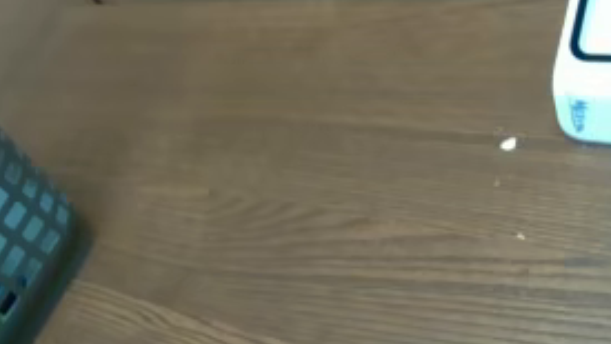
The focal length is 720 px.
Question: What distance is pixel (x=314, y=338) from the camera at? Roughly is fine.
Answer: 54 centimetres

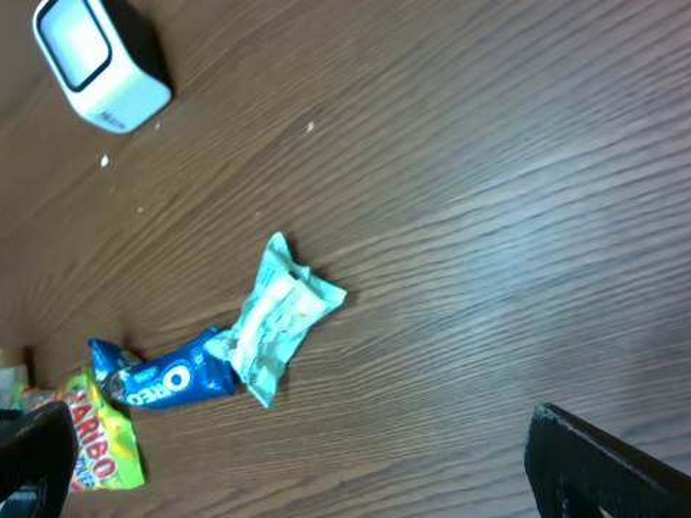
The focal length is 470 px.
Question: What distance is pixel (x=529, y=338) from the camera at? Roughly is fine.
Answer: 31 centimetres

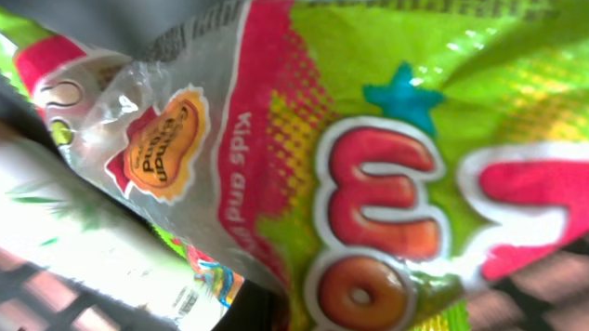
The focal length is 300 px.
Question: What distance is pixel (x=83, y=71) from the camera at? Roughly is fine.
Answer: 13 centimetres

